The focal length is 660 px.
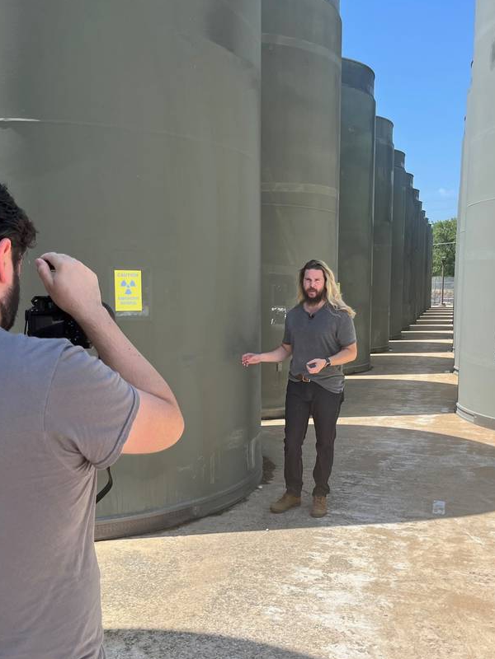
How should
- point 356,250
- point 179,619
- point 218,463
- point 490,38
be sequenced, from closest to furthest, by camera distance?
point 179,619 < point 218,463 < point 490,38 < point 356,250

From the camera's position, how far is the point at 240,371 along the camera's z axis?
18.2 ft

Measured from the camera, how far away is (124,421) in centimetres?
120

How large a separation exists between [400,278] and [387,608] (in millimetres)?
19715

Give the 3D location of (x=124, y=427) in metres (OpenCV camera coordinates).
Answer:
(-0.22, 0.18, 1.20)

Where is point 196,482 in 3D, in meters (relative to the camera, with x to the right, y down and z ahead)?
(-0.39, 1.19, 5.09)

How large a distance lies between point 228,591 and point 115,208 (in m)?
2.58

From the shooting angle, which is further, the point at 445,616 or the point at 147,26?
the point at 147,26

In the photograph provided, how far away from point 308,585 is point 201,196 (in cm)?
283

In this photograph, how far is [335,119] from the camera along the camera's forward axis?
10388 millimetres

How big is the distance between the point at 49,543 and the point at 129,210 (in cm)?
361

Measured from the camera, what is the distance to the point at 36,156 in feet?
14.3

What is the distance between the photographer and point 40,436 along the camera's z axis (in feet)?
3.66

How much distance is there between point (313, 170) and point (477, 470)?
4988 mm

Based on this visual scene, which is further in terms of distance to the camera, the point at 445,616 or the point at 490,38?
the point at 490,38

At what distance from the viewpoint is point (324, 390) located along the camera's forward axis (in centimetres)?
532

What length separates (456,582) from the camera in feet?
13.3

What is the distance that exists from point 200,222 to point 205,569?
8.09ft

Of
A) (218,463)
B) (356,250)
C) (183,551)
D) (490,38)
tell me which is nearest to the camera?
(183,551)

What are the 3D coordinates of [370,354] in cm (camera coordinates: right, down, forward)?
(310, 64, 1673)

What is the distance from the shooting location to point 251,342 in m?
5.68

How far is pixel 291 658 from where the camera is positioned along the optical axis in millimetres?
3194
